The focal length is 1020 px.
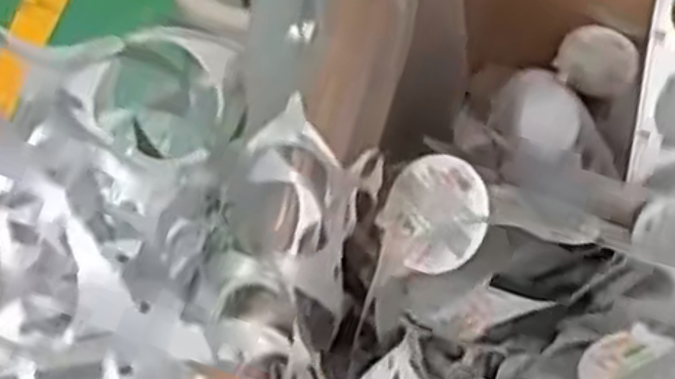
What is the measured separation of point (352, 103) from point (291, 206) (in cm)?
8.1

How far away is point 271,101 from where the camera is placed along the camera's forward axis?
0.457 m

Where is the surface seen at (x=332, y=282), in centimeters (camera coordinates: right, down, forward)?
(-0.2, 3.7, 40.9)

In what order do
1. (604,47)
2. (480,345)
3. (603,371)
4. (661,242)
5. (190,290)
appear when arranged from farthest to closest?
(604,47)
(661,242)
(480,345)
(603,371)
(190,290)

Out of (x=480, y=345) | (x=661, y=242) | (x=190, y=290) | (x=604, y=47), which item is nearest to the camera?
(x=190, y=290)

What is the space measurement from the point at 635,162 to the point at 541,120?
7.4 cm

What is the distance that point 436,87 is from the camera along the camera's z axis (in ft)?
2.341

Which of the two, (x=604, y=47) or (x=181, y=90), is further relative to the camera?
(x=604, y=47)

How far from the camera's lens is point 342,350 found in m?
0.447

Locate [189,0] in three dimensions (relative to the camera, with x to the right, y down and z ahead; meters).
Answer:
(-0.122, -0.156, 0.836)

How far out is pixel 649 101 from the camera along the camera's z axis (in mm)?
535

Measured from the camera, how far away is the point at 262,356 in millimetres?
377

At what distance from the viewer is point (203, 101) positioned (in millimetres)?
423

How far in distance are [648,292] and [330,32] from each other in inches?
10.60

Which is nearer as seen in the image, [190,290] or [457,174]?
[190,290]

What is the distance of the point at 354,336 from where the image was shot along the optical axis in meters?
0.450

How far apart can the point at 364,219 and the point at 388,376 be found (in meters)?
0.079

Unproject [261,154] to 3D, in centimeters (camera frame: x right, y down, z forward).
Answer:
(-3.2, -1.5, 42.3)

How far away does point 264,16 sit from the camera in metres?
0.470

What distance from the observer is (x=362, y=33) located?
46.9 cm

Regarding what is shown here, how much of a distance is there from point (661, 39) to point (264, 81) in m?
0.209

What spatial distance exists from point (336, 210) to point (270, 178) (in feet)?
0.100

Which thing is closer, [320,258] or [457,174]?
[320,258]
